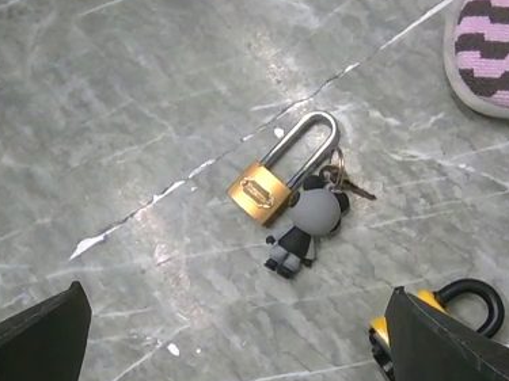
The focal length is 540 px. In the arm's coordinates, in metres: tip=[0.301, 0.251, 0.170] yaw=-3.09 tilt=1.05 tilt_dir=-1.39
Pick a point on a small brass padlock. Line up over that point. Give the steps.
Small brass padlock: pixel (258, 190)
Where the gripper would land: (310, 314)
Offset right in the picture ≈ -0.025 m
Offset up in the picture ≈ 0.069 m
Picture right, in the arm's axes = (cos(yaw), sin(yaw)) = (cos(-3.09), sin(-3.09)) = (-0.999, -0.052)
Picture up, in the arm's axes = (-sin(yaw), cos(yaw)) = (0.052, -0.999)
Move = offset right × picture right + offset up × picture up = -0.025 × (-0.999, -0.052) + 0.069 × (0.052, -0.999) = (0.029, -0.068) m
Target = tip + move = (0.301, 0.251) + (0.029, -0.068) = (0.330, 0.183) m
Distance to move = √(0.029² + (-0.068)²) = 0.074 m
Lined up to begin with (within 0.02 m)? 0.074 ≥ 0.02, so no
